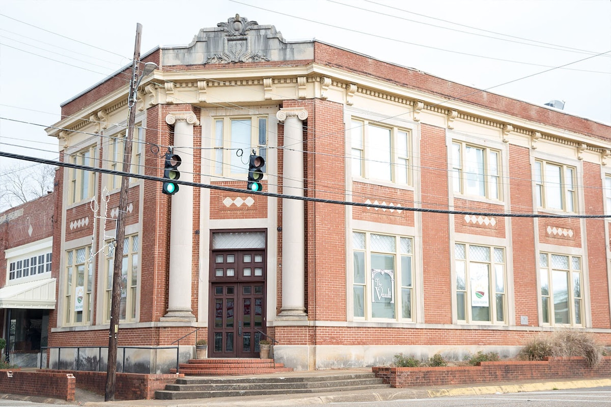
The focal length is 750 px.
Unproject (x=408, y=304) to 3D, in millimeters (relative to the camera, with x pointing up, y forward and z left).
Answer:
(-3370, 24938, -3421)

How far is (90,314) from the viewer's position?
26.7 meters

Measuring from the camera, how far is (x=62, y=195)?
1153 inches

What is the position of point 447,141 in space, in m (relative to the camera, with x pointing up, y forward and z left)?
(2.21, 26.69, -5.06)

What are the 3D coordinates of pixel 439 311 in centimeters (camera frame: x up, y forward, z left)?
(-368, 2542, -456)

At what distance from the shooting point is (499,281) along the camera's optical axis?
27562mm

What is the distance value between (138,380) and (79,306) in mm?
9177

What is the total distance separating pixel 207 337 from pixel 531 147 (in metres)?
14.7

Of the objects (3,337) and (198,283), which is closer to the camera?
(198,283)

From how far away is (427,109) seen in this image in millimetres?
26156

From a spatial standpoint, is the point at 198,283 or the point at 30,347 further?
the point at 30,347

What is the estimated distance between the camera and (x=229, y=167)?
23859 millimetres

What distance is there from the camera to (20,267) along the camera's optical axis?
1361 inches

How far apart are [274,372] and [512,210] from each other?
39.3 ft

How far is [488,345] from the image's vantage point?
86.7 ft

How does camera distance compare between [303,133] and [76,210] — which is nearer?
[303,133]

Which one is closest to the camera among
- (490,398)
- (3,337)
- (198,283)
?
(490,398)

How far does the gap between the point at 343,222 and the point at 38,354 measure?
15122 mm

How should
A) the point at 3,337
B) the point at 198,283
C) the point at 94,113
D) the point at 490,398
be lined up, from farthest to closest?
the point at 3,337, the point at 94,113, the point at 198,283, the point at 490,398

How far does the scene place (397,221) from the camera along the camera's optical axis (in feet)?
82.1

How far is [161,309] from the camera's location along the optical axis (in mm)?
22953

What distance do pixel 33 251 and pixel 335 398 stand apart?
2010 cm

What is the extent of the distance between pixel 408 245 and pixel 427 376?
617 cm
